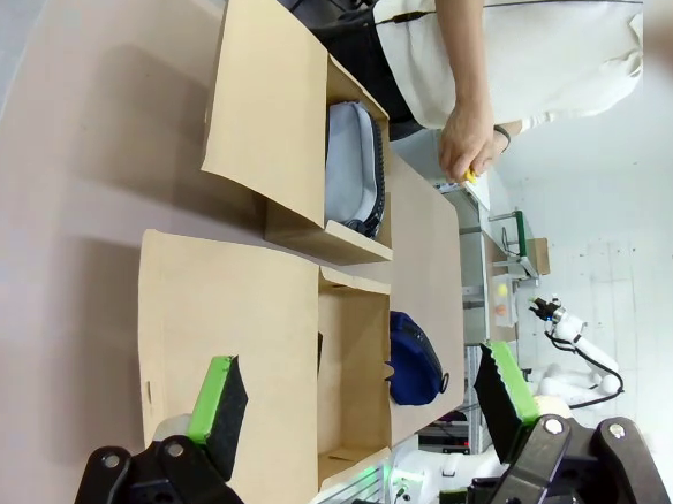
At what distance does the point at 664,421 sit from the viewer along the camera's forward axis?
2.355 meters

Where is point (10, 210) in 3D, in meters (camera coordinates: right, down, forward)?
(-0.244, -0.032, 0.244)

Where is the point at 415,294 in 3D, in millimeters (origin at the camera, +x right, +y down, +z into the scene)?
(169, 90, 879)

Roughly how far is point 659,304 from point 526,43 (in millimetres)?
3064

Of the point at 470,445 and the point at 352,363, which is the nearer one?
the point at 352,363

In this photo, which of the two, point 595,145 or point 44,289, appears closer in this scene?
point 44,289

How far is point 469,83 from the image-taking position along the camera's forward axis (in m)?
0.583

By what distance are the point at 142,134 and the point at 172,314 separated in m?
0.187

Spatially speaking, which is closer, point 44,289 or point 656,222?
point 44,289

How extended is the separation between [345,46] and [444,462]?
1014 mm

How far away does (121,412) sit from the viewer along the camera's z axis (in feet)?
1.007

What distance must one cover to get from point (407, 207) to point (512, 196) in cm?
295.0

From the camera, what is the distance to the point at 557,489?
0.281 ft

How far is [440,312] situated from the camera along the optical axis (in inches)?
39.69

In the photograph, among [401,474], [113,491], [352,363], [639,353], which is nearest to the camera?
[113,491]

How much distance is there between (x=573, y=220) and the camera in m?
3.127

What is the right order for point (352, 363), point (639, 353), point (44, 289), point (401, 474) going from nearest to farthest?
point (44, 289), point (352, 363), point (401, 474), point (639, 353)

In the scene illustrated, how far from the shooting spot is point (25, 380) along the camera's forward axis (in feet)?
0.786

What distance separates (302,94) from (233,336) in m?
0.262

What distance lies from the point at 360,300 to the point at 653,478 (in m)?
0.552

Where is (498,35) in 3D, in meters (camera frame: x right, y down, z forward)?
(0.290, -0.391, 0.642)

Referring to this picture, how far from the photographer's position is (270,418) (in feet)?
1.108

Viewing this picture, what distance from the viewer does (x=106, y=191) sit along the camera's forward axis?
1.054 ft
